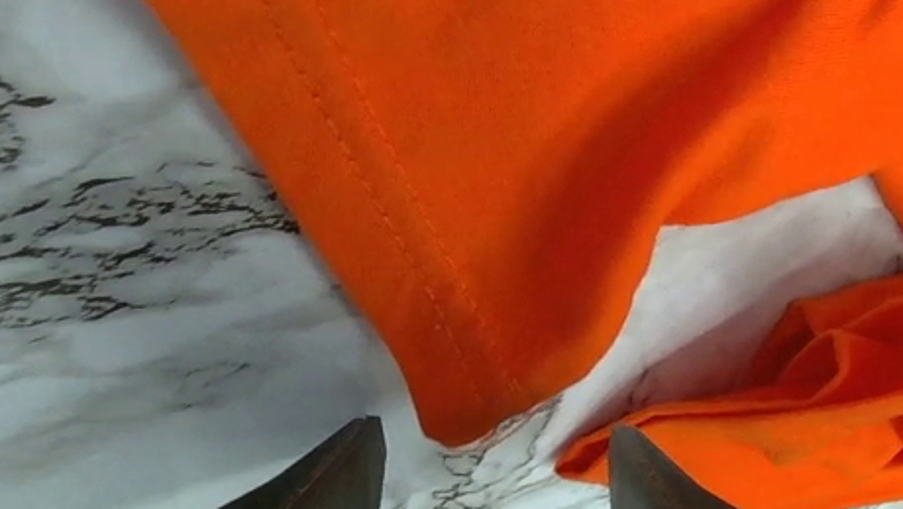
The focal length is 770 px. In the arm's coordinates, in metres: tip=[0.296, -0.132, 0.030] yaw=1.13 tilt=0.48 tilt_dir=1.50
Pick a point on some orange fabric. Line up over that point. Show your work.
Orange fabric: pixel (501, 69)
Spot straight below the gripper: (490, 438)
Offset right in the image ≈ 0.007 m
Offset up in the image ≈ 0.070 m
Image right, in the arm's axes = (cos(yaw), sin(yaw)) = (cos(1.13), sin(1.13)) = (0.427, 0.904)
Image up, in the arm's axes = (-sin(yaw), cos(yaw)) = (-0.904, 0.427)
Move = offset right × image right + offset up × image up = 0.007 × (0.427, 0.904) + 0.070 × (-0.904, 0.427) = (-0.060, 0.036) m
Goal = tip + move = (0.296, -0.132) + (-0.060, 0.036) = (0.236, -0.096) m
Length of the move = √((-0.060)² + 0.036²) = 0.070 m
Already lined up (within 0.02 m)? 0.070 ≥ 0.02, so no
